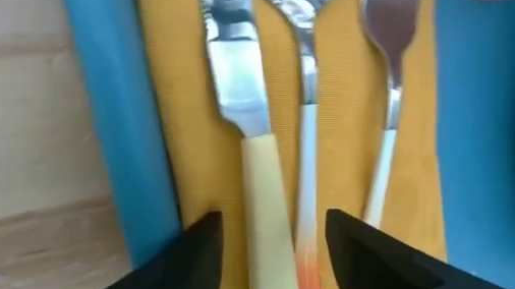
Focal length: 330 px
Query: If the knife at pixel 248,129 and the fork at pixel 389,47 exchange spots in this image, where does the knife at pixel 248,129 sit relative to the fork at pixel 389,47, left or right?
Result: right
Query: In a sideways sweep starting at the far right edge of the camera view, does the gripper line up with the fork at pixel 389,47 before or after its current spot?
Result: before
